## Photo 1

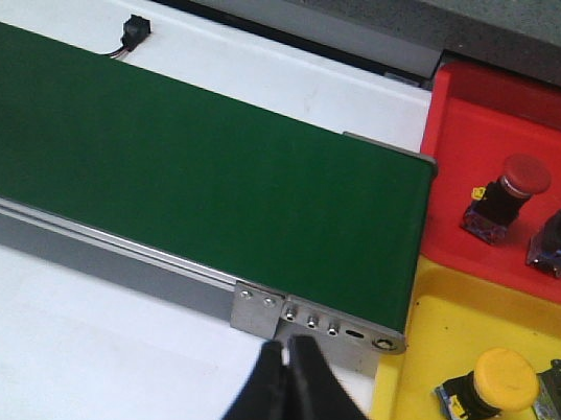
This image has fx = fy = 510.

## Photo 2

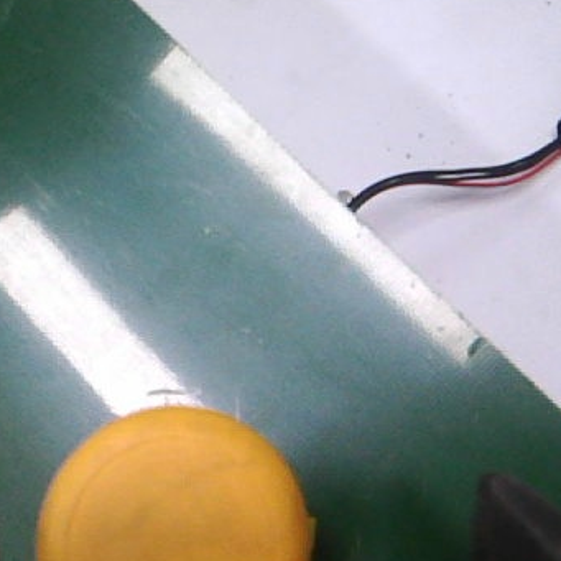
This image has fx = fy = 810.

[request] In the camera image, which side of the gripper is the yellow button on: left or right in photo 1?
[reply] right
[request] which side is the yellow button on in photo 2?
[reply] left
